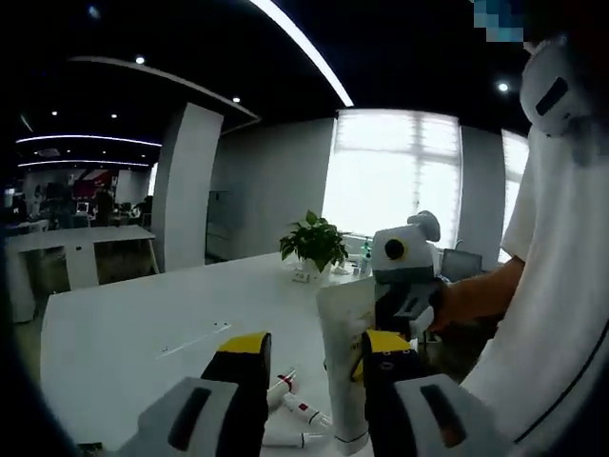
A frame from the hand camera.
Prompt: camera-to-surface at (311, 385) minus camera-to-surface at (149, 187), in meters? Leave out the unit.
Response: -3.40

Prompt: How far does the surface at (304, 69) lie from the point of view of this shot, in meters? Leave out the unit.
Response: 1.73

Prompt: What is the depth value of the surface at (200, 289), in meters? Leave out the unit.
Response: 0.77

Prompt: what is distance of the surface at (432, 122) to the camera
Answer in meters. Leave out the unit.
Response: 1.88

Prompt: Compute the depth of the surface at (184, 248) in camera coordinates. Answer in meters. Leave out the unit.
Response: 2.33

